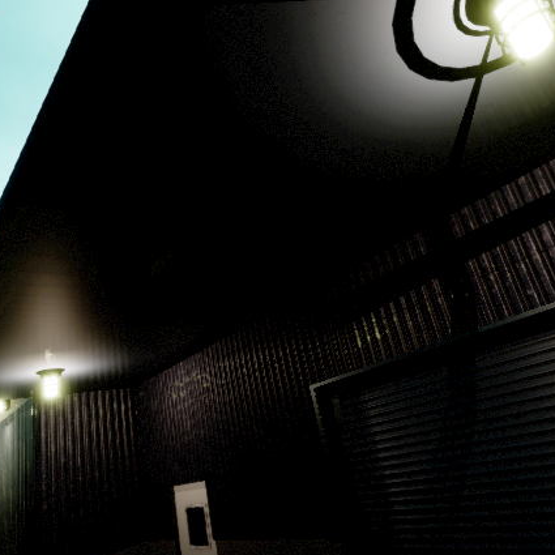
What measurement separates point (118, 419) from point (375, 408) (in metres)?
6.93

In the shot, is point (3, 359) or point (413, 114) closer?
point (413, 114)

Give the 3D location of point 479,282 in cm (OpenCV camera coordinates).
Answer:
(225, 6, 441)

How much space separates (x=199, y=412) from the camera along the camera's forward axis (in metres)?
8.41

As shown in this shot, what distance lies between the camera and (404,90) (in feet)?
9.02

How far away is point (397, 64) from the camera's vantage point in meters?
2.53

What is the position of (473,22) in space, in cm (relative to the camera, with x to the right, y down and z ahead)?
(114, -147, 233)

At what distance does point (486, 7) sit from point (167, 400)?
9039 millimetres

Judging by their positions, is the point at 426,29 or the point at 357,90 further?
the point at 357,90

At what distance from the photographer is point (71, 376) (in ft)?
27.3

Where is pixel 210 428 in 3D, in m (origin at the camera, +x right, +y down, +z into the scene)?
(-1.23, 2.88, 8.06)

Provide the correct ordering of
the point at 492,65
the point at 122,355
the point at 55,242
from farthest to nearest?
the point at 122,355, the point at 55,242, the point at 492,65

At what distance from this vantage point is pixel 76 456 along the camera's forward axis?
935 cm

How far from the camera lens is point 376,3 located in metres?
2.14

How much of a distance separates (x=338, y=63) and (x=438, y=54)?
0.64 m

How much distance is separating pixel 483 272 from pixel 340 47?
3061 mm

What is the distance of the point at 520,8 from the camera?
6.55 feet

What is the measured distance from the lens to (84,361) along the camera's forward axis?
747 cm

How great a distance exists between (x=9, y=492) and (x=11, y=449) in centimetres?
97

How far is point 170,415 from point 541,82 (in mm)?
8797

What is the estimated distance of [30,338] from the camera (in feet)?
19.3

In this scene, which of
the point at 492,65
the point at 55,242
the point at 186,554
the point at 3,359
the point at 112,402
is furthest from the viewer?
the point at 112,402
